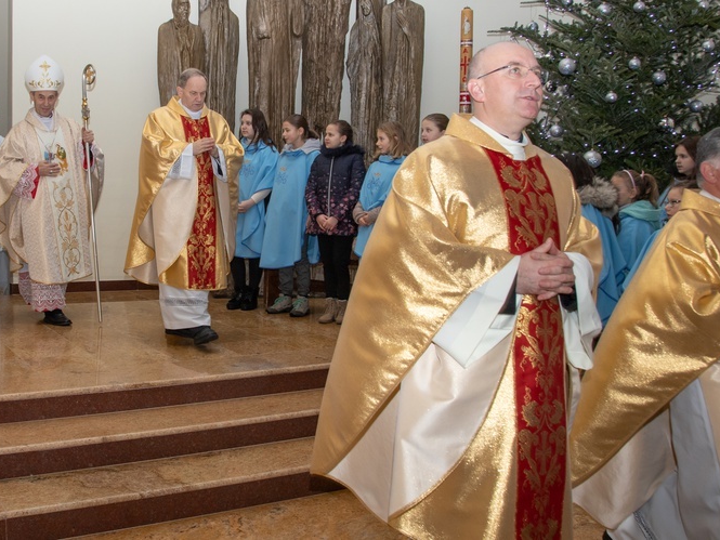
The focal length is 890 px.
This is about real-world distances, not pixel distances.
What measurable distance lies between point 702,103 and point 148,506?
563 cm

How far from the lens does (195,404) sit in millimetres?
5016

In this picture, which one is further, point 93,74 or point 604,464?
point 93,74

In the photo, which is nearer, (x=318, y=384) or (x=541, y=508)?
(x=541, y=508)

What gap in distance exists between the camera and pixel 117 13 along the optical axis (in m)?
8.66

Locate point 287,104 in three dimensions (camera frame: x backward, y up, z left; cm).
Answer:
(-840, 156, 68)

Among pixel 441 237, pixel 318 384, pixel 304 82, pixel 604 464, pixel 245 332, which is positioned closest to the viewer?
pixel 441 237

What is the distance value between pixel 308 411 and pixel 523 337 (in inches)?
90.7

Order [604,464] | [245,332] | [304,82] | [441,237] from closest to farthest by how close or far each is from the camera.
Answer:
[441,237], [604,464], [245,332], [304,82]

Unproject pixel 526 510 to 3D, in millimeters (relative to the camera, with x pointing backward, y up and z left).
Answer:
(-2849, -773, -536)

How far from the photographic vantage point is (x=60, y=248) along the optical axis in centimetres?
664

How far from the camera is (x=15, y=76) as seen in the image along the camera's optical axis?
8.19 metres

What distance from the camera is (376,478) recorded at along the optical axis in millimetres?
2996

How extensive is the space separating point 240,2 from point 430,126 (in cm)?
387

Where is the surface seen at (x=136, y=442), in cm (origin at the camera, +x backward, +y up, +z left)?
(-445, -86, 111)

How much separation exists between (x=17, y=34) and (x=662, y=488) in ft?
23.3

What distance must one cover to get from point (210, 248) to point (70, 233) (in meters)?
1.41

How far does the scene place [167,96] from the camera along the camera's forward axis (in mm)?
8414

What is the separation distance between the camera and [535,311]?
2919mm

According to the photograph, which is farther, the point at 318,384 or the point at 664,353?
the point at 318,384

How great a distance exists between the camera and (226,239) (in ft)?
20.1

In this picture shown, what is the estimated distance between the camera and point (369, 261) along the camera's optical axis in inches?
116

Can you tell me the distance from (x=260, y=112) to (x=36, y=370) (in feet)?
10.8
